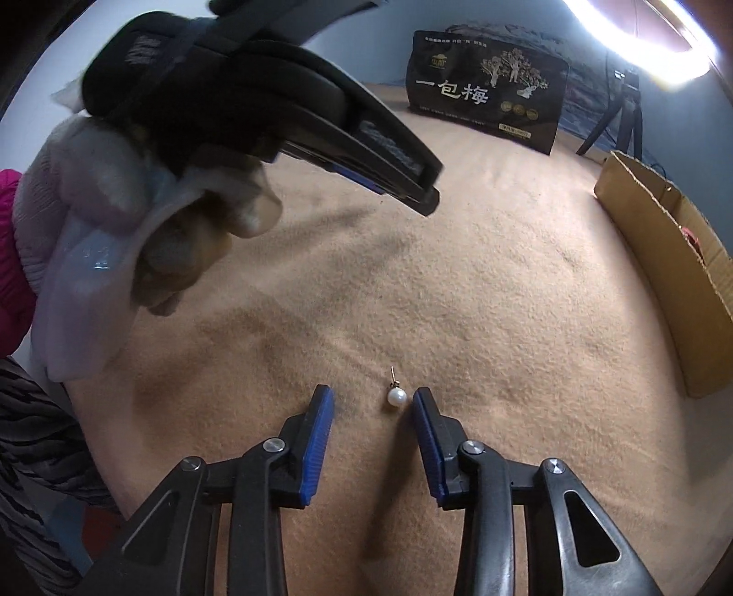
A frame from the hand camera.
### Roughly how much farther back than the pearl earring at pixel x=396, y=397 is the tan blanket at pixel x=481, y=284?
3.5 centimeters

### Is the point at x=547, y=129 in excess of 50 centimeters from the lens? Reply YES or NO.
NO

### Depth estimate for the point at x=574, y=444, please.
9.8 centimeters

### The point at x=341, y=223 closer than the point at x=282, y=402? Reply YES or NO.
NO

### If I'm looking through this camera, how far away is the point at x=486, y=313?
14.1 centimeters

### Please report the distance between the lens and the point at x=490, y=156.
25.6 centimeters

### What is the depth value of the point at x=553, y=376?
11.9 centimeters

